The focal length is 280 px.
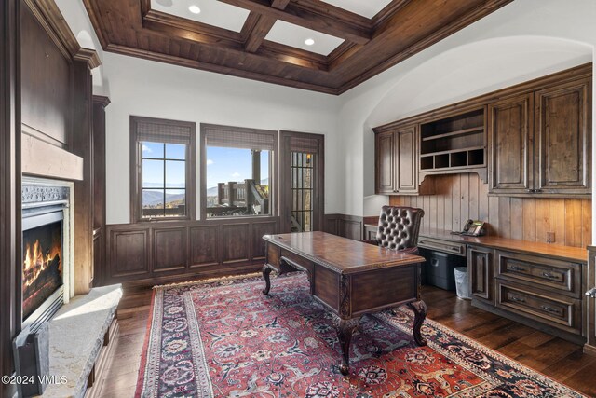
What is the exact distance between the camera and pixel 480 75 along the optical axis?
352 centimetres

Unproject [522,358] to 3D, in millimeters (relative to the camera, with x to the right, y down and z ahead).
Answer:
(1746, 1237, 2176)

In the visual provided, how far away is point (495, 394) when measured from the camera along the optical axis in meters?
1.77

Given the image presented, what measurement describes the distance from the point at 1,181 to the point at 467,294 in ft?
13.6

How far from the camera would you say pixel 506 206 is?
11.1 ft

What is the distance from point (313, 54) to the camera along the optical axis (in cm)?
426

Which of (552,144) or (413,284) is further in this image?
(552,144)

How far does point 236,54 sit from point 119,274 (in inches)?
135

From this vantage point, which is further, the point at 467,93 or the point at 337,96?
the point at 337,96

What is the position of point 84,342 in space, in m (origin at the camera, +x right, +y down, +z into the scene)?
(-1.26, 0.85, 1.65)

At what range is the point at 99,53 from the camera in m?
3.52

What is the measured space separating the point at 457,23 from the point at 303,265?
309 cm

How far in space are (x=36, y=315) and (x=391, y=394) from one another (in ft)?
7.32

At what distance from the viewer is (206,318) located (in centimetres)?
288

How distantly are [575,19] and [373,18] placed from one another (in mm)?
1853

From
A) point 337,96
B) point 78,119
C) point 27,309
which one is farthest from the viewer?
point 337,96

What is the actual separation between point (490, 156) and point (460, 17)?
155 centimetres

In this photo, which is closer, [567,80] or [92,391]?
[92,391]

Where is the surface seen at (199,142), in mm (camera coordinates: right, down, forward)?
(-1500, -867, 4277)

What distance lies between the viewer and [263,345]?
237 cm

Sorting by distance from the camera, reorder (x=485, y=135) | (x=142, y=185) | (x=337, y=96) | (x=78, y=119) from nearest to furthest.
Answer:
(x=78, y=119), (x=485, y=135), (x=142, y=185), (x=337, y=96)

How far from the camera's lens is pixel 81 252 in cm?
239

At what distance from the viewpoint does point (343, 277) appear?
1987 millimetres
